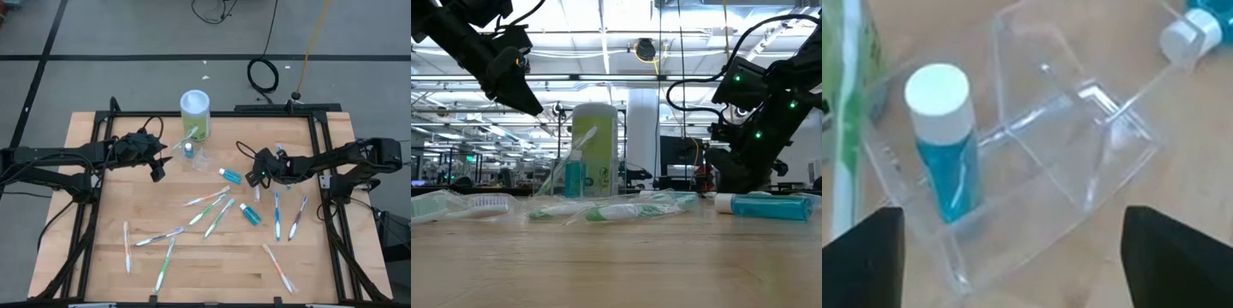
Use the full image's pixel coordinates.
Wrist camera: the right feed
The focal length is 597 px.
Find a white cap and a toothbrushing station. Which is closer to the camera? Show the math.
White cap: at (940, 96), depth ≈ 19.9 cm
Toothbrushing station: at (1052, 145), depth ≈ 29.3 cm
Compare the depths: 19.9 < 29.3
Answer: white cap
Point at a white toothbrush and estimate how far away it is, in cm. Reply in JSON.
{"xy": [844, 26], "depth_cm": 19.8}
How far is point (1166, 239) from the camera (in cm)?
9.0
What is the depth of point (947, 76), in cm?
20.3
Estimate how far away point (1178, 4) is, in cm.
33.2
